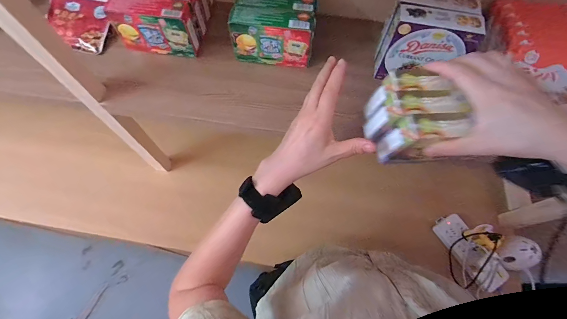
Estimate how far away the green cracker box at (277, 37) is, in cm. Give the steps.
Endpoints: (227, 26), (312, 39)
True size ≈ 15.5 cm
Size in the image = √((312 − 227)² + (39 − 26)²) = 86 px
Focal length ≈ 280 px
Distance from the camera = focal length × true size / size in the image = 280 × 15.5 / 86 = 50.5 cm
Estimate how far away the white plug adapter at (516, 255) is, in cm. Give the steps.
Endpoints: (497, 252), (542, 252)
True size ≈ 10.8 cm
Size in the image = 542 − 497 = 45 px
Distance from the camera = focal length × true size / size in the image = 280 × 10.8 / 45 = 67.2 cm
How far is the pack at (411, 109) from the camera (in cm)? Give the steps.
Endpoints: (364, 114), (472, 114)
True size ≈ 13.0 cm
Size in the image = 472 − 364 = 108 px
Distance from the camera = focal length × true size / size in the image = 280 × 13.0 / 108 = 33.7 cm
